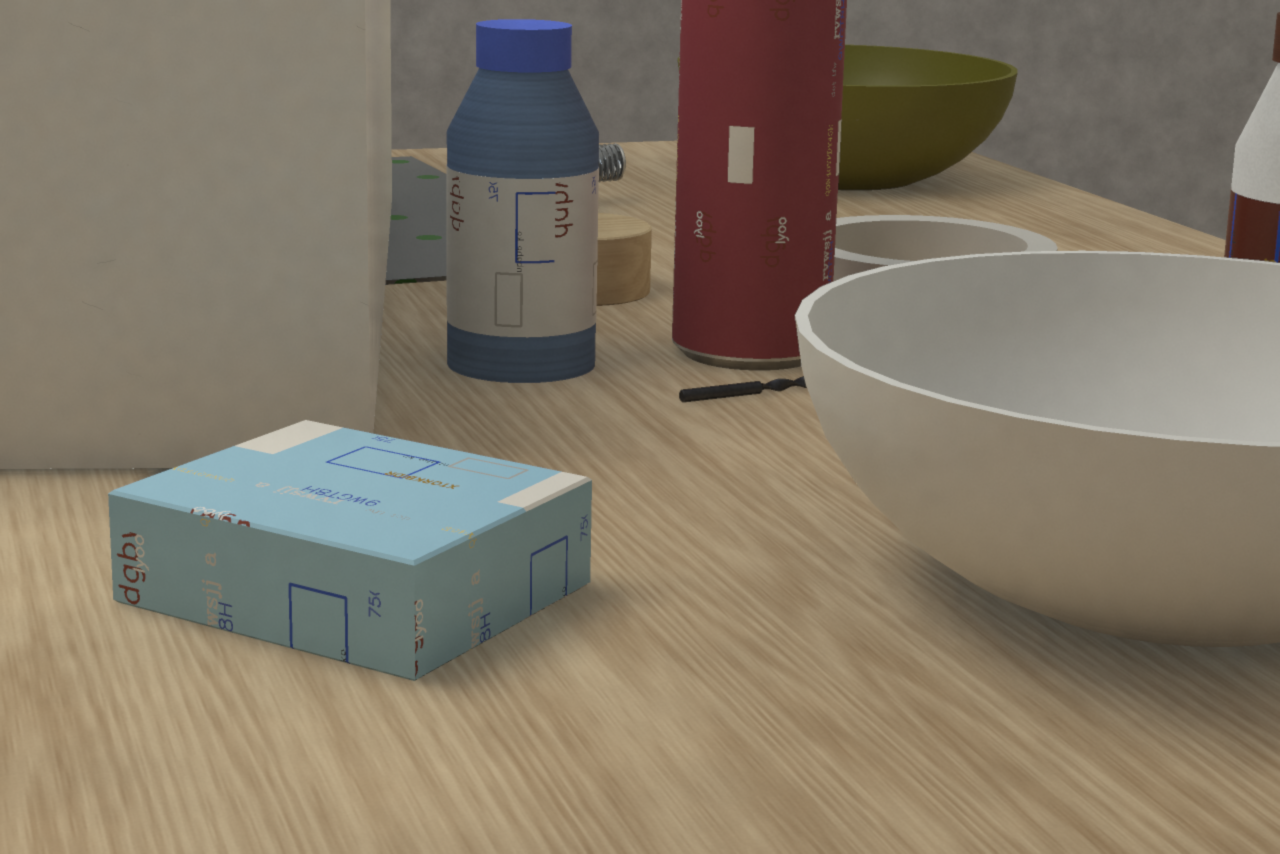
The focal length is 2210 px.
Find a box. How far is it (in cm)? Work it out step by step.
Pixel: (352, 545)
Endpoints: (108, 499), (571, 593)
Apparent size = sqrt((571 - 108)^2 + (593 - 499)^2) = 472 px
True size: about 10.7 cm
Depth = focal length * true size / apparent size = 2210 * 10.7 / 472 = 50.1 cm
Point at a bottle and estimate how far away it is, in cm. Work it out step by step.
Pixel: (522, 211)
Endpoints: (522, 19), (522, 382)
Apparent size = 382 - 19 = 363 px
True size: about 11.3 cm
Depth = focal length * true size / apparent size = 2210 * 11.3 / 363 = 68.8 cm
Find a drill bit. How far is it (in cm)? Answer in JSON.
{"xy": [737, 389], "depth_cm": 68.6}
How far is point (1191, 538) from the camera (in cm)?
44.1
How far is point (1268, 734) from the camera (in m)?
0.450
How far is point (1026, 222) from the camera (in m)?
0.975
